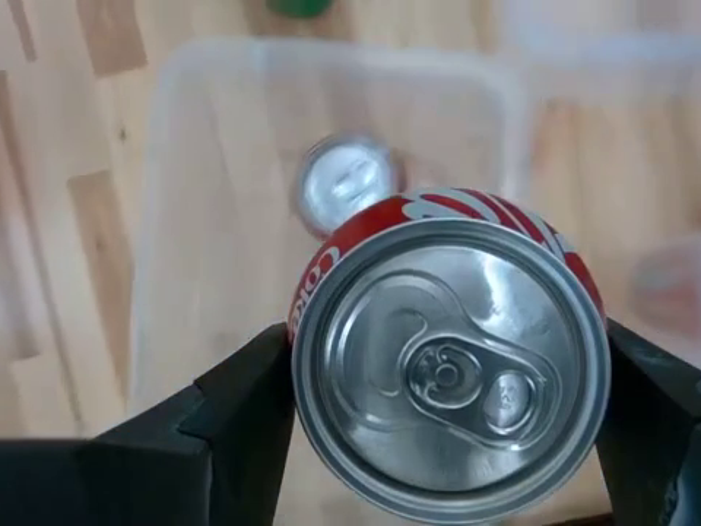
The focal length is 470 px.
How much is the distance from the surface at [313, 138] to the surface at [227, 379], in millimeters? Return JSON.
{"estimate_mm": 330}
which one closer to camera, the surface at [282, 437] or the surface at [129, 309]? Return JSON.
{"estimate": "surface at [282, 437]"}
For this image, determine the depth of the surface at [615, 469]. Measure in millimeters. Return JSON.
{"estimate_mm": 77}
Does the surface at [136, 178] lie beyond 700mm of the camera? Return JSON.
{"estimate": false}
